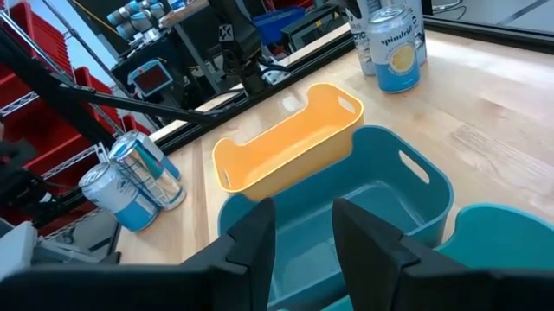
Q: is the darker teal bin seen at (503, 238) on the right of the claw? Return a boolean.
A: True
Q: is the blue bin seen at (370, 178) farther than 10 centimetres from the gripper fingertips, measured straight-line? Return a boolean.
A: True
Q: How should the gripper move laterally to line up with the yellow tray seen at (262, 165): to the right or to the left?
A: Left.
Q: Destination is the darker teal bin seen at (503, 238). Moving the yellow tray seen at (262, 165) there: closer to the camera or farther from the camera?
A: Closer.
Q: Compared to the blue bin seen at (370, 178), is the darker teal bin seen at (503, 238) down or up on screen?
A: Down.
Q: In this photo, would you say the darker teal bin seen at (503, 238) is down or up from the yellow tray seen at (262, 165)?
A: Down.
